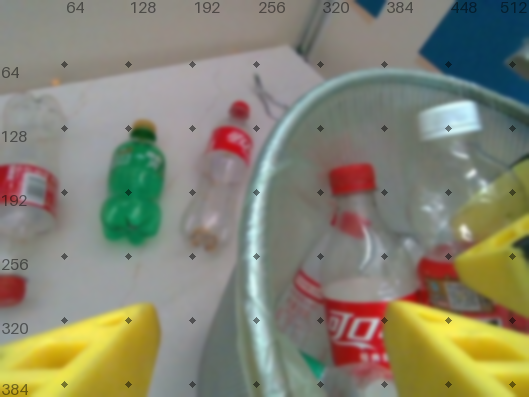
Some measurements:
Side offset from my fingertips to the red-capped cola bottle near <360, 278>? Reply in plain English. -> Around 5.7 cm to the right.
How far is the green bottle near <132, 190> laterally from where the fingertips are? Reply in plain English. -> 14.2 cm to the left, roughly.
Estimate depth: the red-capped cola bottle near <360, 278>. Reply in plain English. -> The camera is 19.9 cm from the red-capped cola bottle near <360, 278>.
